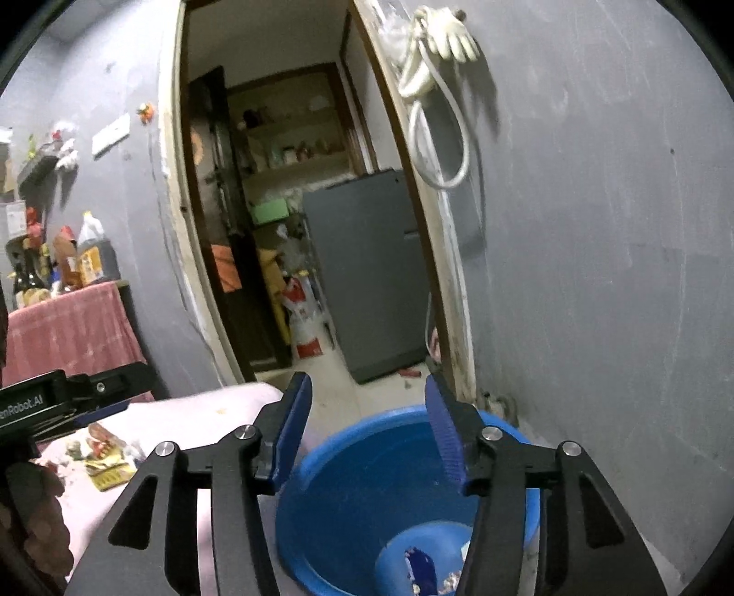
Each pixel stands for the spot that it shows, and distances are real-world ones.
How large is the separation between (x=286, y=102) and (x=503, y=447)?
234.6 cm

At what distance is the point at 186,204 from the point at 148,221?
130 mm

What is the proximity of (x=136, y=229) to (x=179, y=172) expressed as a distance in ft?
0.69

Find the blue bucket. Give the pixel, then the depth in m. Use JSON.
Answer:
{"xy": [367, 482], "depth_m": 0.344}

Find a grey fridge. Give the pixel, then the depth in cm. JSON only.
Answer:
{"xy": [367, 275], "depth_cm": 112.5}

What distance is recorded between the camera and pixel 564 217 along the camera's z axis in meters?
0.43

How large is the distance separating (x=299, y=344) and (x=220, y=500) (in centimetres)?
166.2

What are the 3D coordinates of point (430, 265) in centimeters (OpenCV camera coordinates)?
(20.9, -12.5, 85.9)

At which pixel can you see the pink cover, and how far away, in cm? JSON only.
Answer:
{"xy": [220, 404], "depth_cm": 29.9}

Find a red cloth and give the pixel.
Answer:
[69,330]

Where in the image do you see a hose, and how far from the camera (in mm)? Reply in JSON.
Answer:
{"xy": [463, 124], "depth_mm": 575}

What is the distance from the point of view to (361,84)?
1391 millimetres

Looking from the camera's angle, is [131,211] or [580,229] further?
[131,211]

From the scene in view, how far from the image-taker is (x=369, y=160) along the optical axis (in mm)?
1745

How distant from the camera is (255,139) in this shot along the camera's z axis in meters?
1.71

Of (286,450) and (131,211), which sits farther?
(131,211)

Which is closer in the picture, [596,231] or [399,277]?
[596,231]

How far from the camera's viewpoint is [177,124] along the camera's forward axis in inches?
23.43

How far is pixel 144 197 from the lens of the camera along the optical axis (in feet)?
1.94

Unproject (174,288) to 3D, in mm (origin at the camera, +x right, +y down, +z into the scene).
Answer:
(-537, -47, 667)

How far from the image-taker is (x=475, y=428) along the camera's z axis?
8.0 cm

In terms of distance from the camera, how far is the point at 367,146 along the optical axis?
169.9cm
